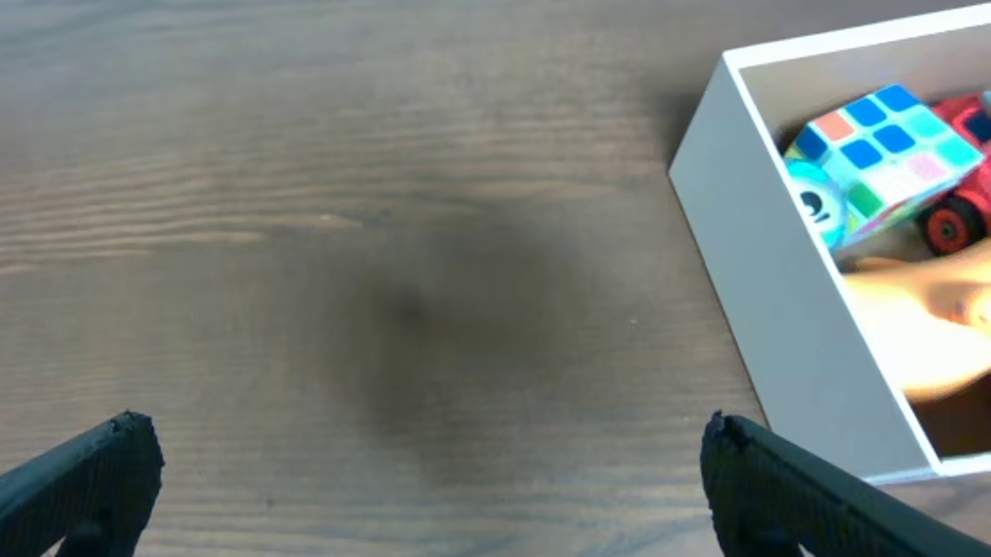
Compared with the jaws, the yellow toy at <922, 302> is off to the right.
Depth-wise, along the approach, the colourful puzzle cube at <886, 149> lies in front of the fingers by 20.2 cm.
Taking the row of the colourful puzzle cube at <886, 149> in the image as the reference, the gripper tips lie below it.
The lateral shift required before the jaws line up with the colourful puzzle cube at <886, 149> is 22.7 cm right.
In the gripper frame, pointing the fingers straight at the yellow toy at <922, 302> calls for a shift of 20.7 cm right and 5.5 cm down.
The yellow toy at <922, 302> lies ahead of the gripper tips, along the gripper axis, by 13.2 cm.
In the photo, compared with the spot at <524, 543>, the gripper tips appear higher.
